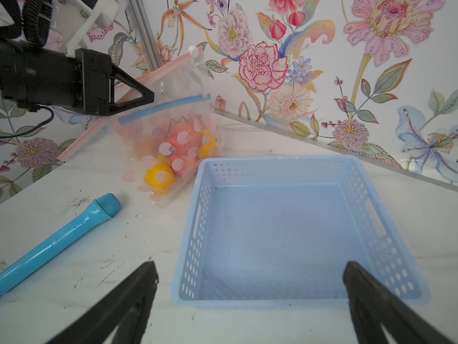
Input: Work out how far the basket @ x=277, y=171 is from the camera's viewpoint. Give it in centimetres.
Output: 43.9 cm
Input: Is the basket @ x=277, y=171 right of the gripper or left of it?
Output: Right
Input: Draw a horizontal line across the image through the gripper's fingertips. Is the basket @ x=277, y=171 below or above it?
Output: Above
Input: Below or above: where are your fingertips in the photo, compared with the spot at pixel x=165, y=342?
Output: Above
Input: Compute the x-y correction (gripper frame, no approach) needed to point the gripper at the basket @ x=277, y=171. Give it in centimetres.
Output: Right by 6.4 cm; down by 12.0 cm
